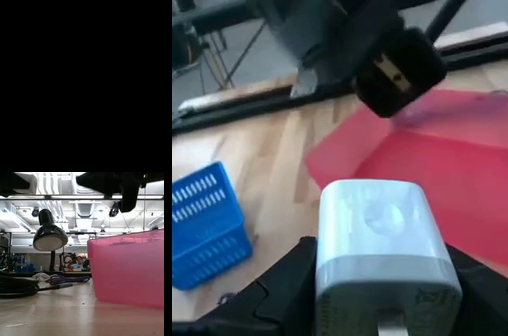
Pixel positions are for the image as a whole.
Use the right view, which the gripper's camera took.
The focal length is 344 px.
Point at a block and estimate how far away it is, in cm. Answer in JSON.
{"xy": [381, 248], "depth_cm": 7.6}
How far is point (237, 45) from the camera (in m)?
3.691
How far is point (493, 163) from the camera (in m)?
0.403
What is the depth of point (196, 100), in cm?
81.5
